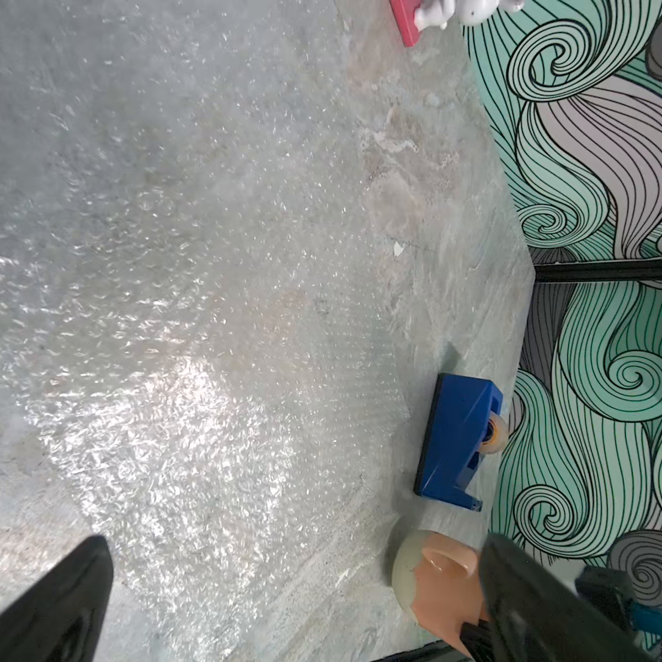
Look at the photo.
is the bubble wrap at pixel x=172, y=401 left of the jaws
yep
The bubble wrap at pixel x=172, y=401: how far in front of the fingers, along the direction the hand points in centimetres?
about 11.5 centimeters
